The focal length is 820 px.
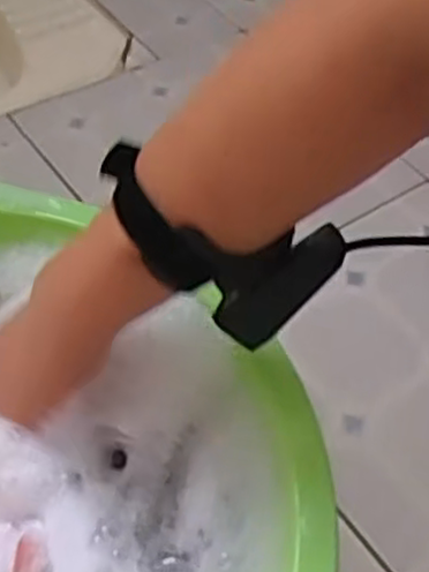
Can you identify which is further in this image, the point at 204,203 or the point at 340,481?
the point at 340,481

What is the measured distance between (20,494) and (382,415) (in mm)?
296

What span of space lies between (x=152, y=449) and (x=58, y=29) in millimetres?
637

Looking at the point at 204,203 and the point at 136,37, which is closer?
the point at 204,203

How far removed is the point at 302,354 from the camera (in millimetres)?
643

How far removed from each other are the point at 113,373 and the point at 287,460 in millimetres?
104

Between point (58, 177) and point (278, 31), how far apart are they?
49.4 cm

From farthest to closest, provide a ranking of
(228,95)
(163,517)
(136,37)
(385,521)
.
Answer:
(136,37) > (385,521) > (163,517) > (228,95)

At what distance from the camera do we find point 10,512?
1.417ft

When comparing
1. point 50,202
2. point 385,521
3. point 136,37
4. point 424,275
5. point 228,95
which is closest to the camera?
point 228,95

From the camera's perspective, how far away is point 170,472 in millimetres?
439

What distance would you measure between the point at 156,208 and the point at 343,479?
30.5cm

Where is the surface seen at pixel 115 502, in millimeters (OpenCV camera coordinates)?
(-49, 107, 435)

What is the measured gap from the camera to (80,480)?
1.443 ft

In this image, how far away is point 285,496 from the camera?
0.408 metres

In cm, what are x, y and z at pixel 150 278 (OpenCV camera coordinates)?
(-2.9, -0.4, 37.7)

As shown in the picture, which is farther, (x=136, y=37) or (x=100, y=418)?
(x=136, y=37)

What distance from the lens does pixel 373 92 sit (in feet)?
0.978

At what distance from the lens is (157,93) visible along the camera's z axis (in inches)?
33.05

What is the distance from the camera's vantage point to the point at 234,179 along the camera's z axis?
34.1cm

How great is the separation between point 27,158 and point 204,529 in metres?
0.465

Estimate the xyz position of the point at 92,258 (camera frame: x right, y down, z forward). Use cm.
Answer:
(-5.7, -1.3, 38.7)

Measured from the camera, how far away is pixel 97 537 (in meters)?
0.412
